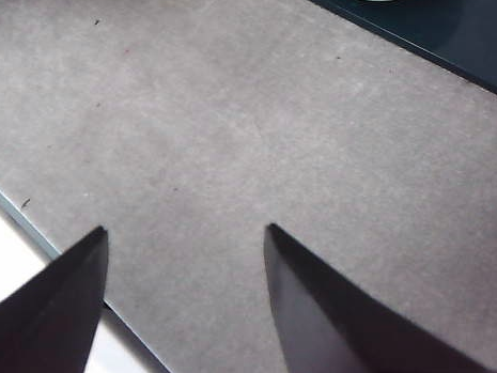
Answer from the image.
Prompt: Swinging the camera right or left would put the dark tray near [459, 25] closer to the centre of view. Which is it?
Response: right

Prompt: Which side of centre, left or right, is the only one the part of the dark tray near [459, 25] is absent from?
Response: left

